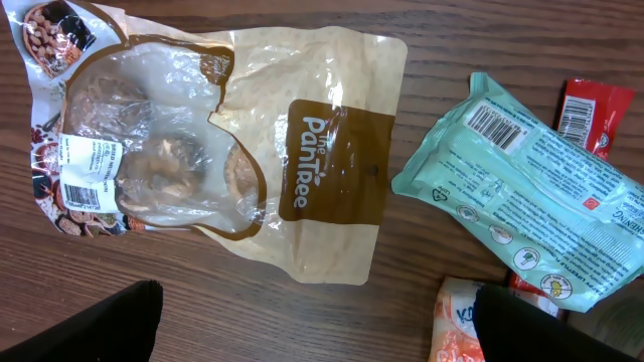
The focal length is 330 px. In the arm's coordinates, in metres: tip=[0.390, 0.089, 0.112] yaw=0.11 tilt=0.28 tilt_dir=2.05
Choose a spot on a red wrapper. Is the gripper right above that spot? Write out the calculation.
Red wrapper: pixel (596, 101)
Spot straight below the gripper: (337, 209)
Offset right in the picture ≈ 0.141 m
Offset up in the picture ≈ 0.064 m
Picture right, in the arm's axes = (cos(yaw), sin(yaw)) = (cos(0.11), sin(0.11)) = (0.994, 0.110)
Picture up, in the arm's axes = (-sin(yaw), cos(yaw)) = (-0.110, 0.994)
Move = offset right × picture right + offset up × picture up = 0.141 × (0.994, 0.110) + 0.064 × (-0.110, 0.994) = (0.133, 0.079) m
New position = tip + move = (0.390, 0.089) + (0.133, 0.079) = (0.523, 0.168) m
Distance to move = √(0.133² + 0.079²) = 0.155 m
Lined up (within 0.02 m)? 0.155 ≥ 0.02, so no
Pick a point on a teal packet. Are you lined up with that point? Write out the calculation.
Teal packet: pixel (541, 200)
Spot straight below the gripper: (337, 209)
Offset right in the picture ≈ 0.106 m
Offset up in the picture ≈ 0.012 m
Picture right, in the arm's axes = (cos(yaw), sin(yaw)) = (cos(0.11), sin(0.11)) = (0.994, 0.110)
Picture up, in the arm's axes = (-sin(yaw), cos(yaw)) = (-0.110, 0.994)
Move = offset right × picture right + offset up × picture up = 0.106 × (0.994, 0.110) + 0.012 × (-0.110, 0.994) = (0.104, 0.024) m
New position = tip + move = (0.390, 0.089) + (0.104, 0.024) = (0.494, 0.113) m
Distance to move = √(0.104² + 0.024²) = 0.107 m
Lined up (within 0.02 m)? 0.107 ≥ 0.02, so no
